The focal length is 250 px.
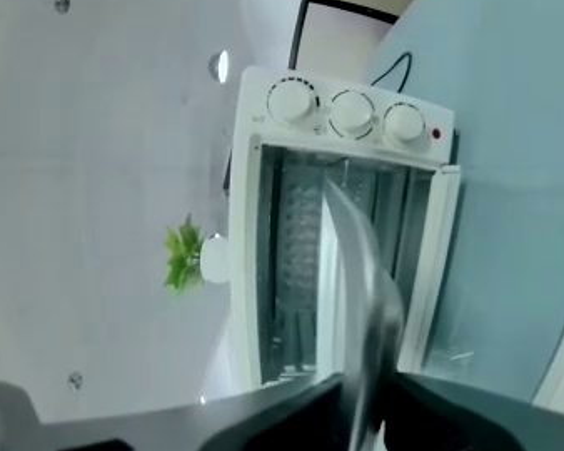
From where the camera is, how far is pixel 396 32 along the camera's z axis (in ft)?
1.757

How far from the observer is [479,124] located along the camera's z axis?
23.0 cm

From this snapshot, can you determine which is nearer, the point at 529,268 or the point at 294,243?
the point at 529,268

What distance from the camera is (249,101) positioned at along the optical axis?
0.255 meters

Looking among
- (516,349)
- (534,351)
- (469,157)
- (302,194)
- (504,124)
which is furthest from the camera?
(302,194)

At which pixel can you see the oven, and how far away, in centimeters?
(287, 264), 53.4 centimeters

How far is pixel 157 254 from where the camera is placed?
161.60 inches

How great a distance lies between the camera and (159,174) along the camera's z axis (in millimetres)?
4068

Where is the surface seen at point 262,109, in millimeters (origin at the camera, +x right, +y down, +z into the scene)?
(-24, -117, 256)

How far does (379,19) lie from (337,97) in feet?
2.915

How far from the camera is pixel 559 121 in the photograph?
4.79 inches

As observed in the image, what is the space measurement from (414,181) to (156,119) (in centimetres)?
433.8

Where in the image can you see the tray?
(331, 299)

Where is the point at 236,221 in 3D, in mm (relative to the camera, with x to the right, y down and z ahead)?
(-48, -5, 277)

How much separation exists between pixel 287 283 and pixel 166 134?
169.61 inches

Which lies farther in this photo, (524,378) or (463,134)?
(463,134)

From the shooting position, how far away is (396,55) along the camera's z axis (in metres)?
0.522

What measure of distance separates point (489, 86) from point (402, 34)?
40.8 centimetres

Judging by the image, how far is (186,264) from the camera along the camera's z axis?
13.49 inches
